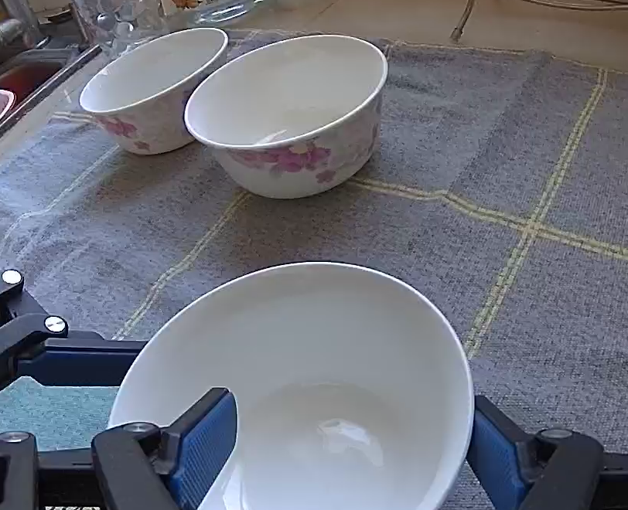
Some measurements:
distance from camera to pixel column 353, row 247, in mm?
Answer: approx. 283 mm
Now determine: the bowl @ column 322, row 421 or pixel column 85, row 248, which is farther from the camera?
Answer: pixel column 85, row 248
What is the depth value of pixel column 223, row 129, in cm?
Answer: approx. 33 cm
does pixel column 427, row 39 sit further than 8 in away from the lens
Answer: yes
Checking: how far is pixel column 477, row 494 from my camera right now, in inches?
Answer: approx. 7 in
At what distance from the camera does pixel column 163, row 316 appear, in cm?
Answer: approx. 28 cm
